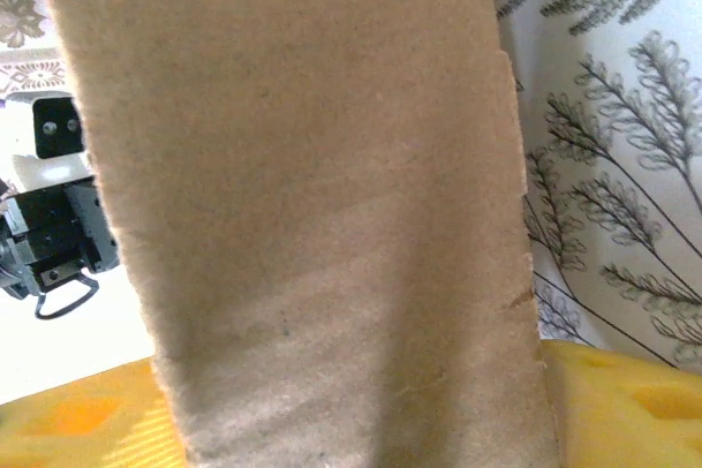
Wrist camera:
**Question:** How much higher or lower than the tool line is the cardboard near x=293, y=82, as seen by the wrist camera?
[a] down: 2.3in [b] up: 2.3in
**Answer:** b

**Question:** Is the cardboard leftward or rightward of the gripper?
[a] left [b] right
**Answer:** a

